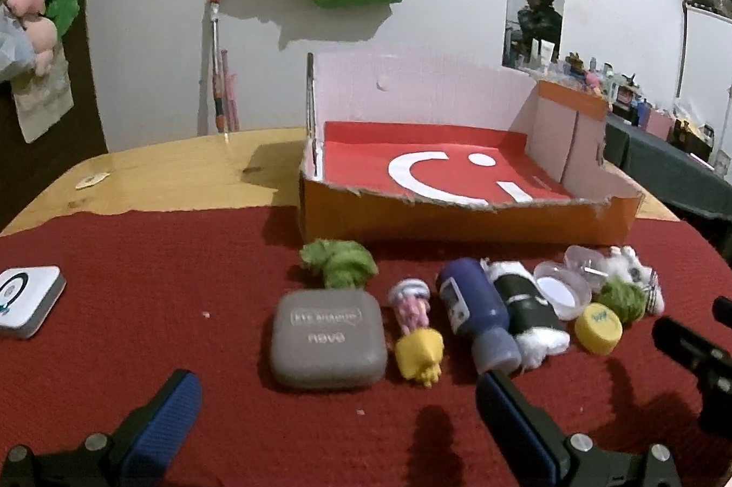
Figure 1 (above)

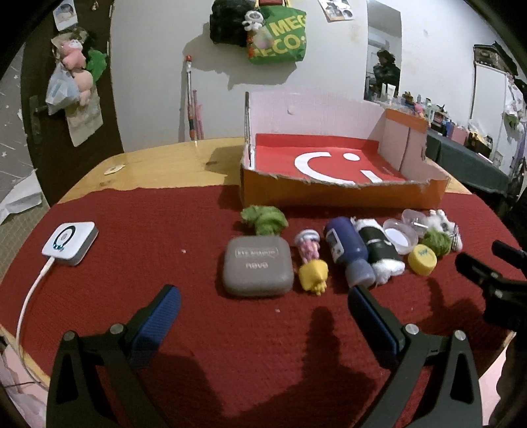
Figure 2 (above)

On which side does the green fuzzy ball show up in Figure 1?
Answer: right
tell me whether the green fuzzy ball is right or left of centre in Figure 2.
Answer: right
